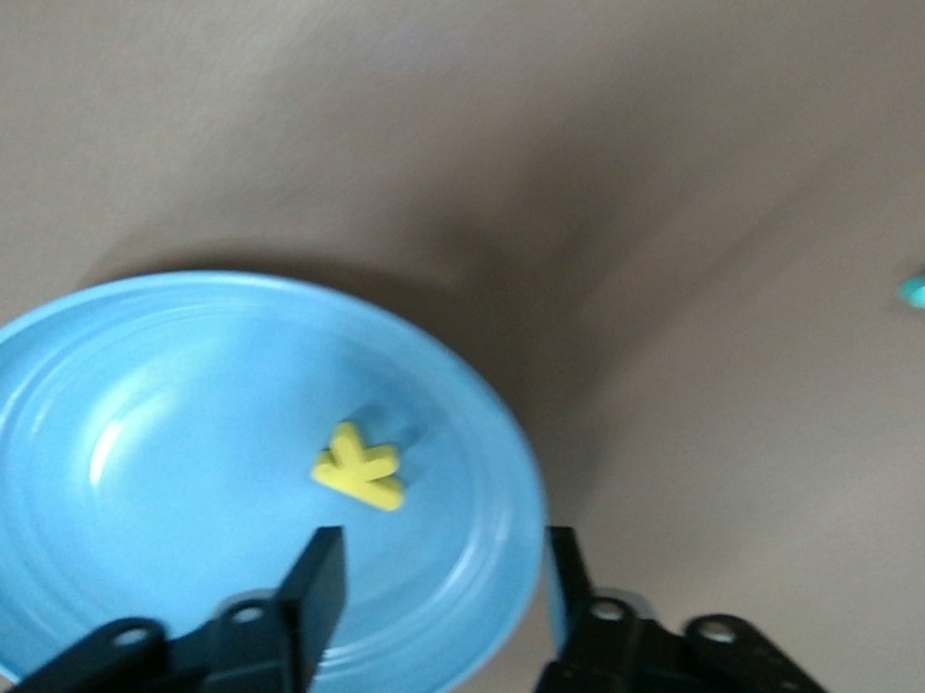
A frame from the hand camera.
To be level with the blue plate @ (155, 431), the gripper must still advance 3.7 centimetres.
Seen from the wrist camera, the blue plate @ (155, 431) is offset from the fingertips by 10.0 centimetres left.
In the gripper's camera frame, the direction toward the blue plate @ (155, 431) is up.
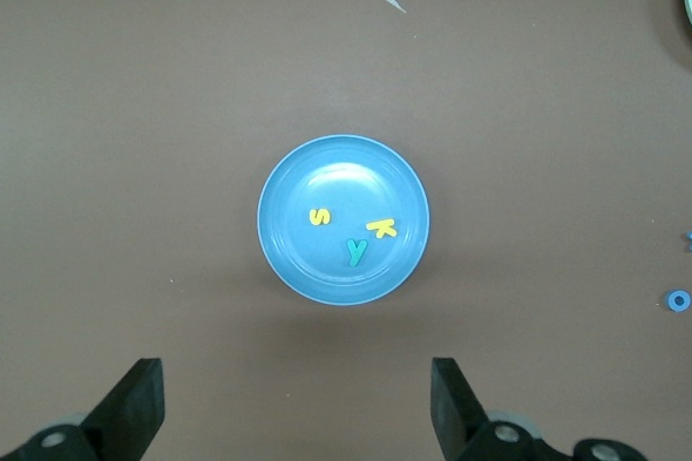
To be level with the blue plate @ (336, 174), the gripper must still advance 38.1 centimetres.
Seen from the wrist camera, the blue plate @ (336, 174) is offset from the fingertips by 2.0 centimetres right.
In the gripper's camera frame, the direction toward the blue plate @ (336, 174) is up.
